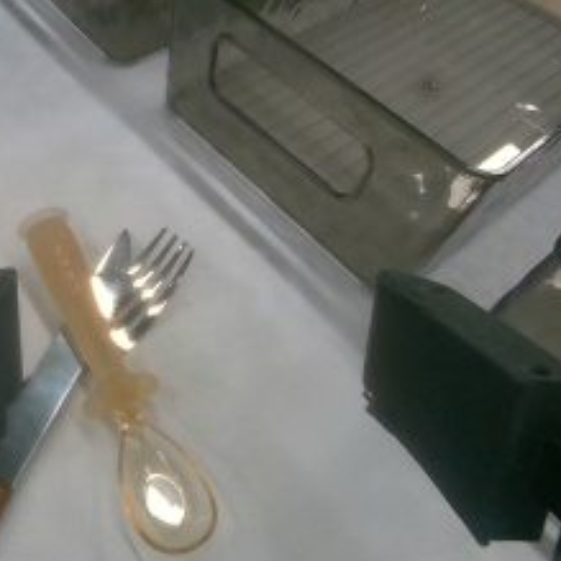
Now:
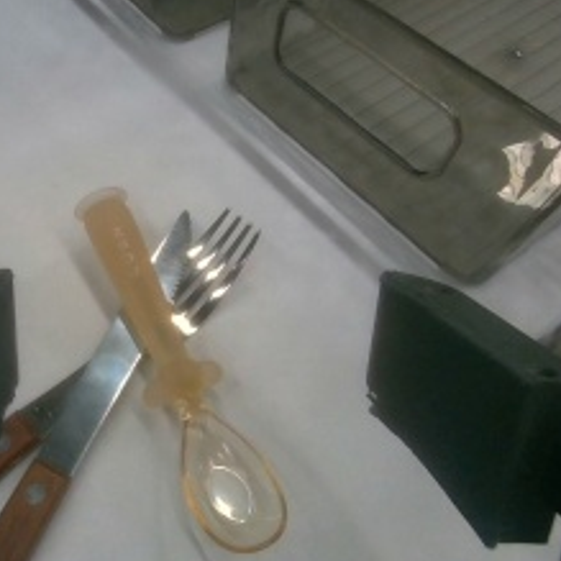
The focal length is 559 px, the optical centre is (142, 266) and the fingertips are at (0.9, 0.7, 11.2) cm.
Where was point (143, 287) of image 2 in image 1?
[83, 304]
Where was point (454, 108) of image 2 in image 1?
[367, 139]
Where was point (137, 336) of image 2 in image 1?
[77, 351]
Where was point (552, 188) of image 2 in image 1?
[449, 211]
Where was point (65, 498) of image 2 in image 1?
[6, 508]
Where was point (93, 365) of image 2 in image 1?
[35, 379]
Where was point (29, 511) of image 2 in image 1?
out of view
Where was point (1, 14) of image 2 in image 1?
out of view
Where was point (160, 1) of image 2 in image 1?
[103, 26]
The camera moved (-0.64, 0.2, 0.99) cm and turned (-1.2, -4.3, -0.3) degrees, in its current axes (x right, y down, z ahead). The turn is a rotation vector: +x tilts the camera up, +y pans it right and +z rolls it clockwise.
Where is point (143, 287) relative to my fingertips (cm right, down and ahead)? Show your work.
Match in image 1: (83, 304)
Lens distortion: small
With the camera's turn undone = (83, 304) rotated by (1.2, 4.3, 0.3) degrees = (125, 292)
Disparity in x = 125 - 143 = -18 px
Pixels from centre = 125 - 142 = -17 px
Depth = (focal length · move right - pixels from centre · move ahead) / disparity = (559 · (-0.64) - (-17) · 0.99) / (-18) = (-357.76 - (-16.83)) / (-18) = -340.93 / (-18) = 18.9 cm
Right of the camera = (x - centre x) · depth / focal length = (143 - 142) · 18.9 / 559 = 0.0 cm
Down from the camera = (y - centre y) · depth / focal length = (287 - 266) · 18.9 / 559 = 0.7 cm
Offset = (right, down, depth) - fingertips = (0.0, 0.7, 18.9) - (0.9, 0.7, 11.2) = (-0.9, 0.0, 7.7) cm
Between the fingers? no
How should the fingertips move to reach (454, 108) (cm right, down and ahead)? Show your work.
Match in image 1: (367, 139)
Lens distortion: small
With the camera's turn undone = (367, 139) rotated by (1.2, 4.3, 0.3) degrees = (419, 123)
Disparity in x = 419 - 454 = -35 px
Pixels from centre = 419 - 142 = 277 px
Depth = (focal length · move right - pixels from centre · move ahead) / disparity = (559 · (-0.64) - 277 · 0.99) / (-35) = (-357.76 - 274.23) / (-35) = -631.99 / (-35) = 18.1 cm
Right of the camera = (x - centre x) · depth / focal length = (454 - 142) · 18.1 / 559 = 10.1 cm
Down from the camera = (y - centre y) · depth / focal length = (108 - 266) · 18.1 / 559 = -5.1 cm
Offset = (right, down, depth) - fingertips = (10.1, -5.1, 18.1) - (0.9, 0.7, 11.2) = (9.2, -5.8, 6.9) cm
Between the fingers? no
